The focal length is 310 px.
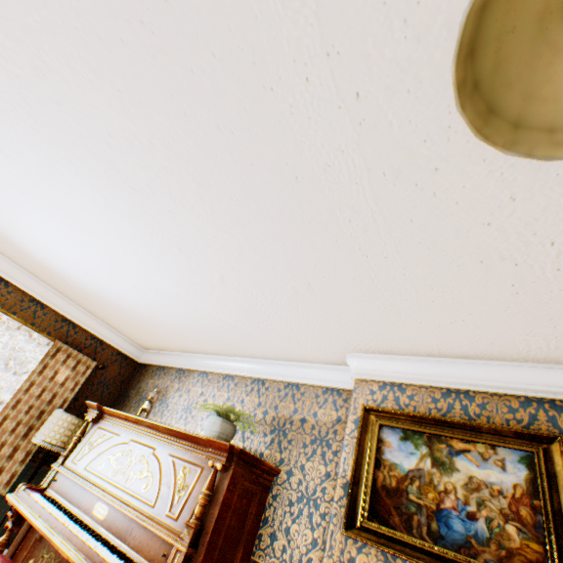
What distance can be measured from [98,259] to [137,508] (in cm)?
248

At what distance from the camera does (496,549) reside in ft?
6.64

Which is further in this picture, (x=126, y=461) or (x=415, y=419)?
(x=126, y=461)

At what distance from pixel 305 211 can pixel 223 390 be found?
330 cm

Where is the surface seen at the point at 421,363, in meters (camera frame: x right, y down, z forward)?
(1.28, 0.75, 2.90)

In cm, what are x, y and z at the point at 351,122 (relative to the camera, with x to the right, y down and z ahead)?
(32, -73, 144)

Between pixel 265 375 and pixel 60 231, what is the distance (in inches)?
114

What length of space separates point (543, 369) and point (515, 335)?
45 cm

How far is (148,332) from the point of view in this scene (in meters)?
4.93

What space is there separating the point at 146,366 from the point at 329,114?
552 cm

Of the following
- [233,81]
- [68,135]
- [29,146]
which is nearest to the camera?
[233,81]

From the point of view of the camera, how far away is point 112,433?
3.74 metres

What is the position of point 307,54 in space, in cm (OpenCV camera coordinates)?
(10, -93, 128)

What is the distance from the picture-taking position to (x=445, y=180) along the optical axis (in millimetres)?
1526

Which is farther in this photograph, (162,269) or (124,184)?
(162,269)

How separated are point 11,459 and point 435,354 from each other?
542cm

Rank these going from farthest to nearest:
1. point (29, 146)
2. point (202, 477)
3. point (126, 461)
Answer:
point (126, 461) → point (202, 477) → point (29, 146)

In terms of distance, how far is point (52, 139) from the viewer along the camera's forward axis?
2.12 m

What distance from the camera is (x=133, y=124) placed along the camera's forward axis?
181cm

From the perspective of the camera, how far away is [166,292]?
352cm

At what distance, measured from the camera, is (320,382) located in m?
3.72

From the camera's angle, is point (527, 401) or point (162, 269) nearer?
point (527, 401)

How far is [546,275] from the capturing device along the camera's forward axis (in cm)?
179
